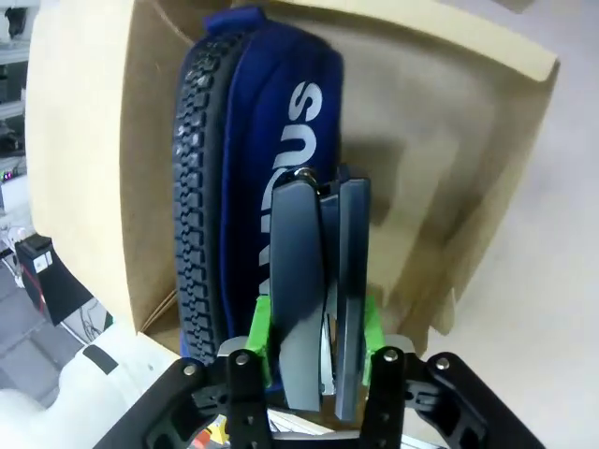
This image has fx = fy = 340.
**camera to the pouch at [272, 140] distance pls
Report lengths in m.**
Approximately 0.156 m.

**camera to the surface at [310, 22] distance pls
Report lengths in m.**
Approximately 0.181 m.

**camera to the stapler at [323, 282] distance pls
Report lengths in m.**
Approximately 0.120 m.

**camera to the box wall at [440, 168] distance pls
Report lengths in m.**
Approximately 0.191 m.

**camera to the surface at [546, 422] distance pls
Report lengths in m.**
Approximately 0.233 m.

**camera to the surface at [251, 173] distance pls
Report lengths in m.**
Approximately 0.151 m.

